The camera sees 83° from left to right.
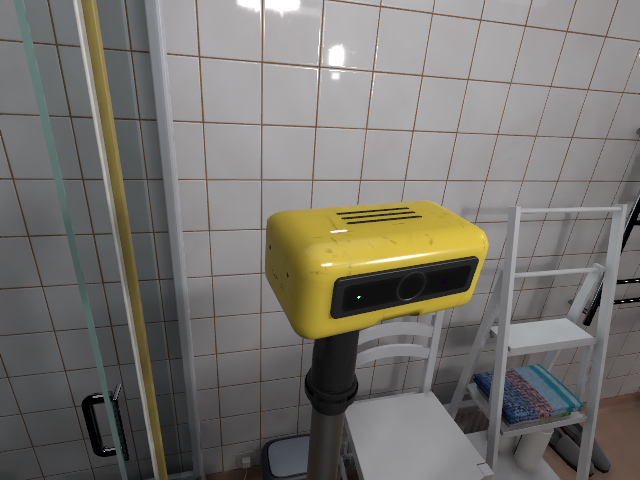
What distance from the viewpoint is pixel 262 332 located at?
1277mm

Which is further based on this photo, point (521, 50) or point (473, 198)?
point (473, 198)

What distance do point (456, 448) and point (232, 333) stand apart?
0.79 metres

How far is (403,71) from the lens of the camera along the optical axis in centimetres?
103.3

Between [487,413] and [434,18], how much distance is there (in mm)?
1215

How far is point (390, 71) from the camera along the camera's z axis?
102.4cm

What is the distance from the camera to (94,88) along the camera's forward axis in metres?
0.39

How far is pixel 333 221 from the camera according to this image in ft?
0.81

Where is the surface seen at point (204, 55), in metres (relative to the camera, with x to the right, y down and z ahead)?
(-0.284, -0.454, 0.898)

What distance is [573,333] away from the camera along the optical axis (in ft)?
3.96

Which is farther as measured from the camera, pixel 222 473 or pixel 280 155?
pixel 222 473

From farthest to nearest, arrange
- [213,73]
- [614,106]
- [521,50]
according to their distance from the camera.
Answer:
[614,106], [521,50], [213,73]

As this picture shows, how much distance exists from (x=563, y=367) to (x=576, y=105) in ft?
4.21

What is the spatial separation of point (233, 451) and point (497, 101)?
1.61 metres

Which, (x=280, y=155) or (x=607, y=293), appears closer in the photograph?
(x=280, y=155)

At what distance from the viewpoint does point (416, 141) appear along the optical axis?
112.9 cm

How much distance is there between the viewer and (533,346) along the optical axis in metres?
1.14

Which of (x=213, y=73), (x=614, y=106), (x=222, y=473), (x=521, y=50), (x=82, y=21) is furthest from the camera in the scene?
(x=222, y=473)

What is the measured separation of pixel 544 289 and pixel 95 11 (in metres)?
1.72

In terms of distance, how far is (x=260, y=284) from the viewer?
1199 mm

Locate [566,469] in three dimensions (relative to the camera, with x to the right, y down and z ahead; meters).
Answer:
(1.157, 1.077, 1.711)

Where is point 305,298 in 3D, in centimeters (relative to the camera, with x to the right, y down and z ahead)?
(-0.9, 3.5, 21.6)

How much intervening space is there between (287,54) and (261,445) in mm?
1450
